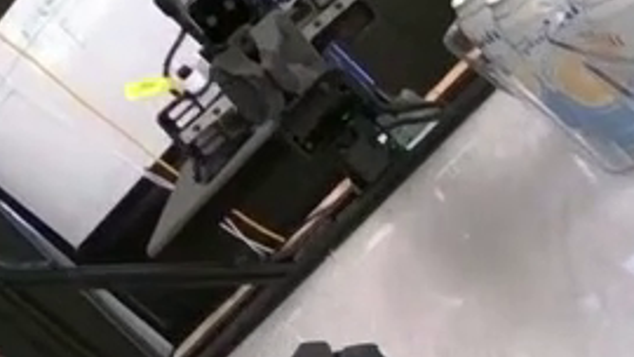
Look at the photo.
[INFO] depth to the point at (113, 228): 127.9 in.
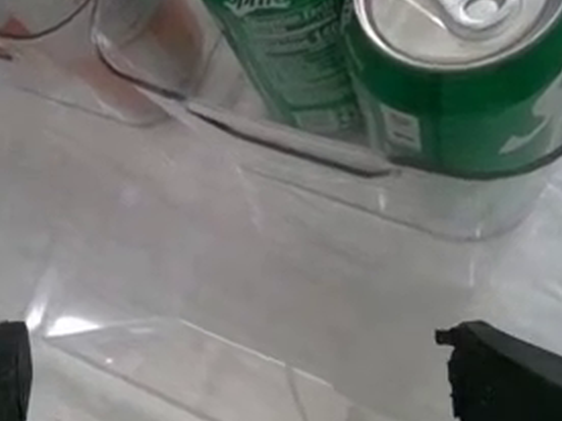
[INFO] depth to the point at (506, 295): 11.2 in.
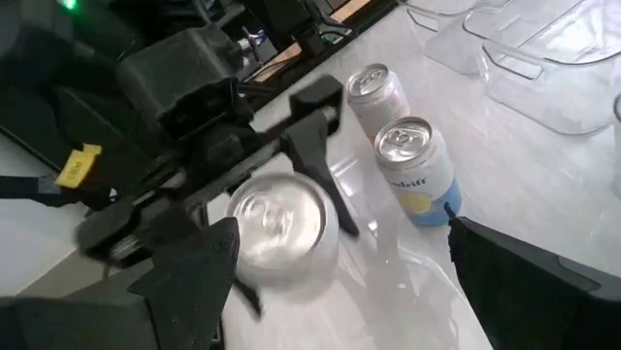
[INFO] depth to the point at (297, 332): 14.5 in.
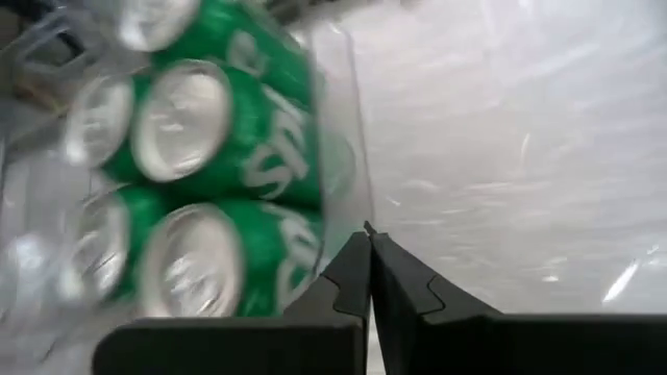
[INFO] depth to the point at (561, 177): 7.5 in.
